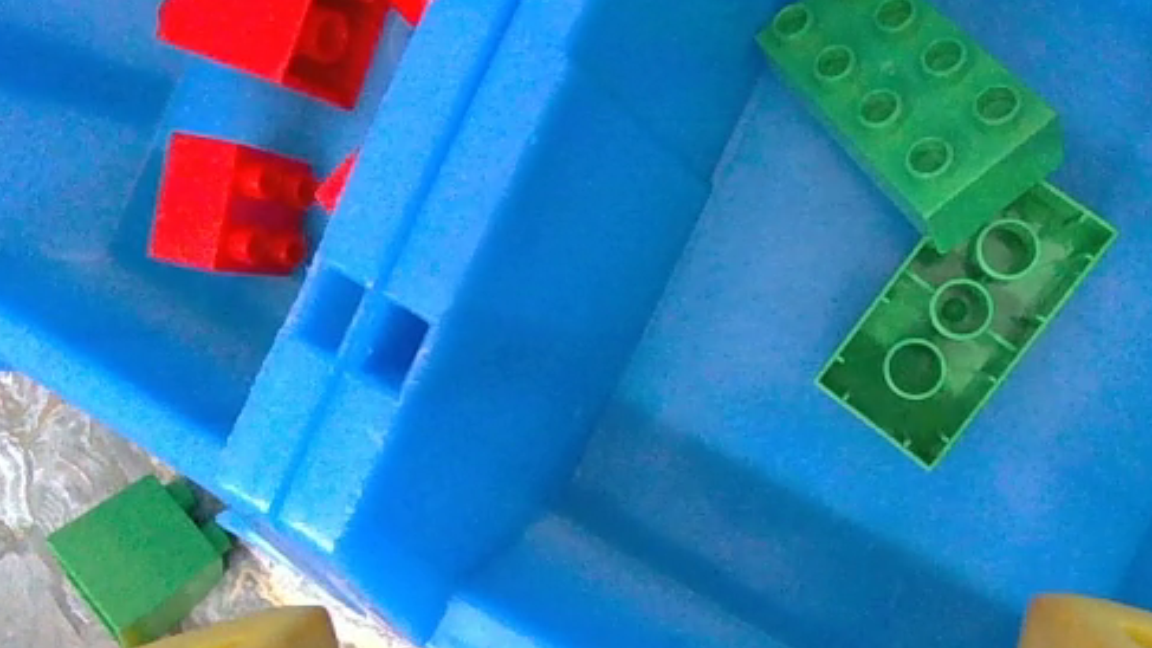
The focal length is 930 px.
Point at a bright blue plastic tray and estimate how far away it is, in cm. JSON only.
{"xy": [533, 419], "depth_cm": 18.5}
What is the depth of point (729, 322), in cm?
22.7
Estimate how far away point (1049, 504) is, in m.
0.211
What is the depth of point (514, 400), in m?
0.169
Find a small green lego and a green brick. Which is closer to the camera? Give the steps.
Small green lego: pixel (138, 556), depth ≈ 23.7 cm
Green brick: pixel (947, 131), depth ≈ 18.3 cm
Depths: 18.3 < 23.7
Closer to the camera: green brick
